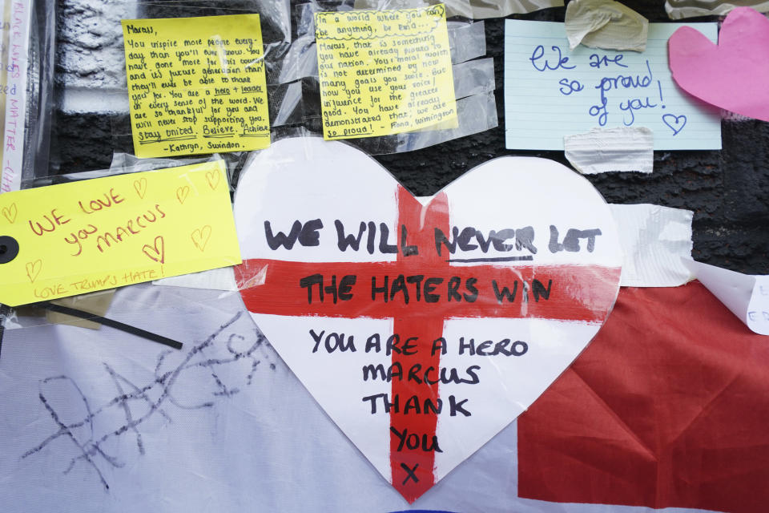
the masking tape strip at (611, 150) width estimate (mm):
24
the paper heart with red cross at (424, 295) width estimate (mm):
205
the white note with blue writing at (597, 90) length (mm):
125
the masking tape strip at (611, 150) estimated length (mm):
51
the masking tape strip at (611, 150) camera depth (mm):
368
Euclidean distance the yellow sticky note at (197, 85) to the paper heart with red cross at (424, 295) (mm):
175
